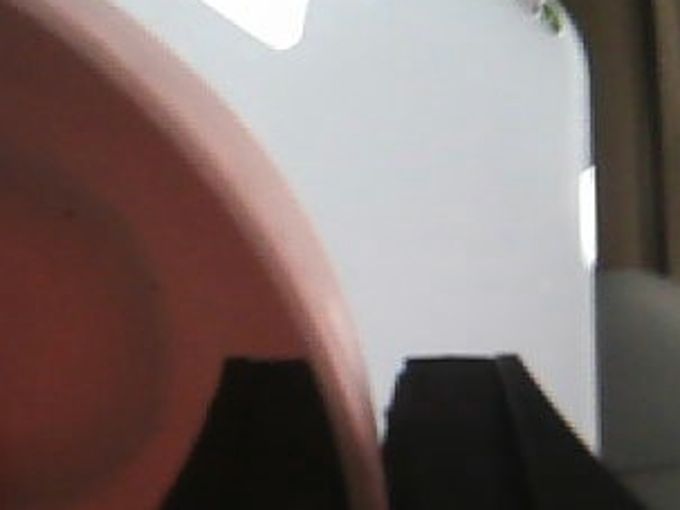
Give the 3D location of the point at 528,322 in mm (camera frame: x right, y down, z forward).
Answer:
(120, 42, 708)

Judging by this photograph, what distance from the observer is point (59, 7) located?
106 millimetres

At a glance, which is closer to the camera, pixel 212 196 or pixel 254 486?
pixel 254 486

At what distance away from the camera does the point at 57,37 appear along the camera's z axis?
0.389 ft

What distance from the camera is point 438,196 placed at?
0.670 metres

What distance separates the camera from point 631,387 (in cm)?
76.4

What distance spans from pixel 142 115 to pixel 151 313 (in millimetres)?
33

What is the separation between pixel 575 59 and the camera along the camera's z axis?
2.854 feet

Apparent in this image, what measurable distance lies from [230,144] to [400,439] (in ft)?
0.105

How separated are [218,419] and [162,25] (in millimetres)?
458

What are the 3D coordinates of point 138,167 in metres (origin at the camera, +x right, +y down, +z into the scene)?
(-0.025, -0.011, 0.138)

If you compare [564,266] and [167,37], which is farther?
[564,266]

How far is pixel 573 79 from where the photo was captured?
2.806 feet

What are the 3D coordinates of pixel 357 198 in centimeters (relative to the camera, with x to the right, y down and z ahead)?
(1.0, -3.1, 61.2)

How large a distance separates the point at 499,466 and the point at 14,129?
3.08 inches

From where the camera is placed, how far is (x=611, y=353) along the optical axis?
2.526 feet

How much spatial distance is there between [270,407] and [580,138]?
76.0 cm

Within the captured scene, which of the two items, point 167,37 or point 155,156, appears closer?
point 155,156

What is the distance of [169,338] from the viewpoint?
15.1 cm

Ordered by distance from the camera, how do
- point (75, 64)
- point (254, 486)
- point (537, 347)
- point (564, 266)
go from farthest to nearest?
point (564, 266) > point (537, 347) > point (75, 64) > point (254, 486)

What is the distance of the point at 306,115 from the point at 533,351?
21.9 centimetres

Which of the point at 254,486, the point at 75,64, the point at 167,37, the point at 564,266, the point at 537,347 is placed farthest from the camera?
the point at 564,266

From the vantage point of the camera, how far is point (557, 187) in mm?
787
